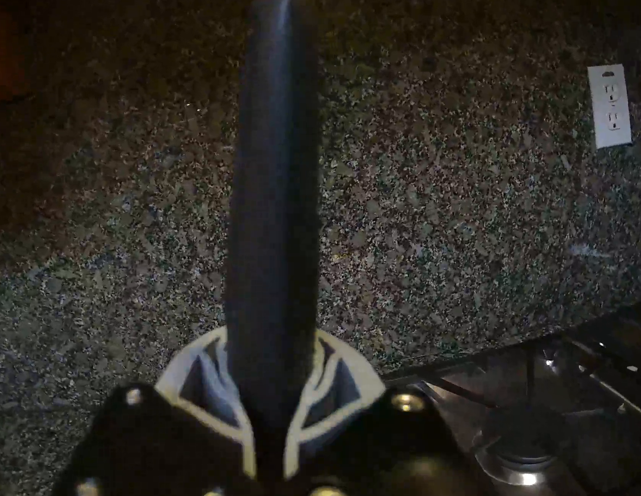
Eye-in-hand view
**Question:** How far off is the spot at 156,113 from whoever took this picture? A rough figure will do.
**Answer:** 416 mm.

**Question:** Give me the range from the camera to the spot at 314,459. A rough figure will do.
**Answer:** That's 67 mm.

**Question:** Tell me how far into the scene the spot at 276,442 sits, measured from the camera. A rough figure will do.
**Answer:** That's 85 mm.

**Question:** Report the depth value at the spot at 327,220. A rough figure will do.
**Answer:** Depth: 476 mm.

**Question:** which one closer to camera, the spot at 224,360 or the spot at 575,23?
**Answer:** Should be the spot at 224,360.

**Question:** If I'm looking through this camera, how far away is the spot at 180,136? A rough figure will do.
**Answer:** That's 427 mm.

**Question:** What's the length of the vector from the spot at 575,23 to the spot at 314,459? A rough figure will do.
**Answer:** It's about 614 mm.

